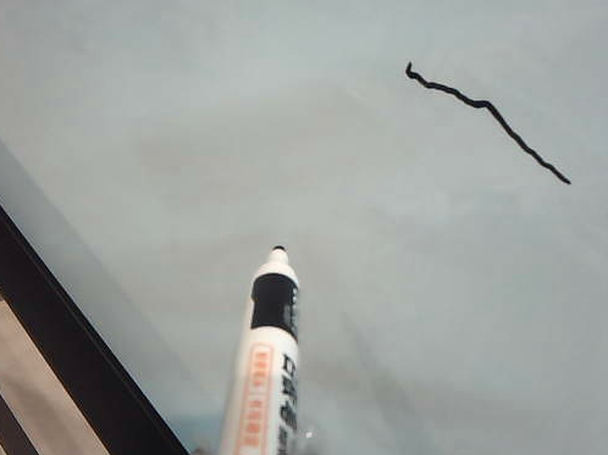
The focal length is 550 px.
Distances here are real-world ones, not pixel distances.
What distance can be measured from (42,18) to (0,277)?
0.634 feet

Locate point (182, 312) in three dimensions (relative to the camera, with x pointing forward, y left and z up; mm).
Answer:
(300, 66, -46)

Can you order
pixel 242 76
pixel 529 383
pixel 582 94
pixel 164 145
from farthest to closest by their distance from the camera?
pixel 164 145 → pixel 242 76 → pixel 529 383 → pixel 582 94

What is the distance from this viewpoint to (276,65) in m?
0.204

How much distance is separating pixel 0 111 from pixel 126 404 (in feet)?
0.743

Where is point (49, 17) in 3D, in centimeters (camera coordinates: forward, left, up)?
(31.5, 14.2, 11.7)

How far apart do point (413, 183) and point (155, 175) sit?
152 mm

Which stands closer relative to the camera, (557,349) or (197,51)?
(557,349)

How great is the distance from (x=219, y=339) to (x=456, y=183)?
0.530ft

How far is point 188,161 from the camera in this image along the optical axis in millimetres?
258

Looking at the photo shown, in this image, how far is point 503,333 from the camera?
16.8 cm

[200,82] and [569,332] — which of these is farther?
[200,82]

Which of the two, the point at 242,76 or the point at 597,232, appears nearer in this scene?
the point at 597,232

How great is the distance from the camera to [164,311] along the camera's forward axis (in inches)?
12.37

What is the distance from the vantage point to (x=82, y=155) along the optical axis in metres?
0.332

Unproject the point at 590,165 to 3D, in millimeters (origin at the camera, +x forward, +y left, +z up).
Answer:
(140, -71, 15)

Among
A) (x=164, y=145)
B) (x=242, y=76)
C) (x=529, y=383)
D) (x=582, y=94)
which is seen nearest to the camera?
(x=582, y=94)

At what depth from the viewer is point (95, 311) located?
38.3 cm

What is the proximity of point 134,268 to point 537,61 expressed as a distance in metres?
0.251

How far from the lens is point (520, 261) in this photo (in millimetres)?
158

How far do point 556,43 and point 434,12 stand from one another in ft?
0.117

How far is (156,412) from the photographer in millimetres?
357

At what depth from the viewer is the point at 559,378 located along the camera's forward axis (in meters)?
0.159
